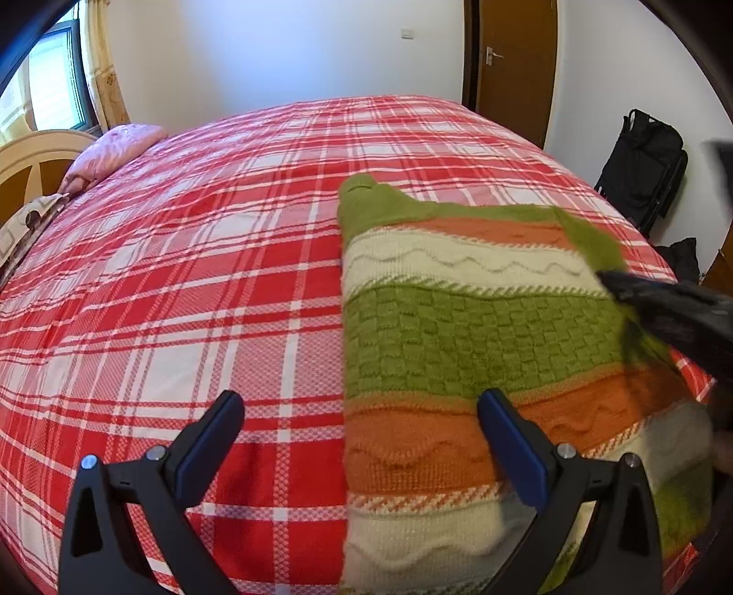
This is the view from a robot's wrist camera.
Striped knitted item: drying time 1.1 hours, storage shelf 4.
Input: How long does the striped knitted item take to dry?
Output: 1.1 hours
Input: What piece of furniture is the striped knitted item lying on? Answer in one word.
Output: Bed
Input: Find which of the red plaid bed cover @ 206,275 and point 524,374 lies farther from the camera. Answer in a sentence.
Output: Between the red plaid bed cover @ 206,275 and point 524,374, the more distant from the lens is the red plaid bed cover @ 206,275.
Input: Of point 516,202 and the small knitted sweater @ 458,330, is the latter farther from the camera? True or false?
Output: false
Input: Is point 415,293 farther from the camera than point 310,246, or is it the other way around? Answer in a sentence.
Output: Comparing point 310,246 and point 415,293, the more distant object is point 310,246.
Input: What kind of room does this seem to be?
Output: It looks like a bedroom with pale walls.
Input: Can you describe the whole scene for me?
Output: A knitted item with green, orange and cream stripes lies on a bed with a red and white plaid cover, with black gripper fingers in the foreground. A pink pillow or folded cloth rests near the headboard on the left, beside a curtained window. In the background are pale walls, a brown door and a black folded object leaning by the wall on the right.
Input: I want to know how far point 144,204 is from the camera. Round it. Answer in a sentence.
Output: The estimated depth of point 144,204 from the camera is 0.36 meters.
